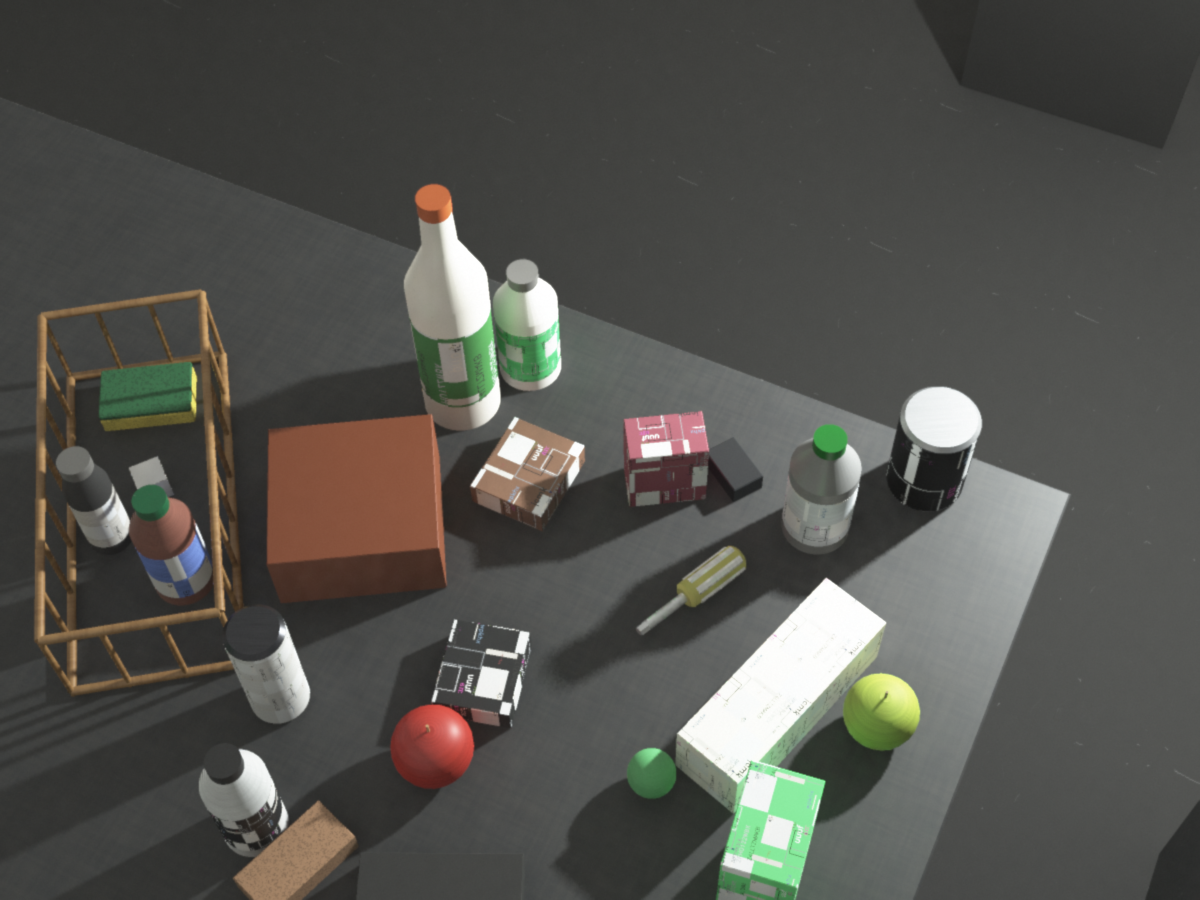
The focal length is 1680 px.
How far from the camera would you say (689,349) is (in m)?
2.595

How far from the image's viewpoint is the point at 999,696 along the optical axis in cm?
226.7

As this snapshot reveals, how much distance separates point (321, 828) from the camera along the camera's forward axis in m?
1.422

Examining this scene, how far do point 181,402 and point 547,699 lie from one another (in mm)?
482

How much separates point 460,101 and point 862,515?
1525mm

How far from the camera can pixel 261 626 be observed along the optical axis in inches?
55.34

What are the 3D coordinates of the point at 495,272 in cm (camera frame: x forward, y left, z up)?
(268.5, 16.7, 28.3)

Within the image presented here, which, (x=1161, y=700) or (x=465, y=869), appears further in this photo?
(x=1161, y=700)

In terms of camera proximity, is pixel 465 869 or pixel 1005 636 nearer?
pixel 465 869

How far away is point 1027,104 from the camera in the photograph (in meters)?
2.859

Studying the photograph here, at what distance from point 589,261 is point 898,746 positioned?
1.385 m

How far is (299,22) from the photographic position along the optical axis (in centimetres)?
300.9

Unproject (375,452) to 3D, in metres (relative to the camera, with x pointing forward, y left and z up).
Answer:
(1.571, 0.210, -0.002)

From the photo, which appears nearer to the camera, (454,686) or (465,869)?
(465,869)

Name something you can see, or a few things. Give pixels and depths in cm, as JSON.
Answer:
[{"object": "box", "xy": [769, 835], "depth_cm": 127.6}, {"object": "sponge", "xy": [147, 396], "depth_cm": 167.1}]

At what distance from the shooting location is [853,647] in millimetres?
1459

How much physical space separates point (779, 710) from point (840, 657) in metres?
0.074

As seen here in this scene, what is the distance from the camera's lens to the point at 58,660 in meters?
1.541
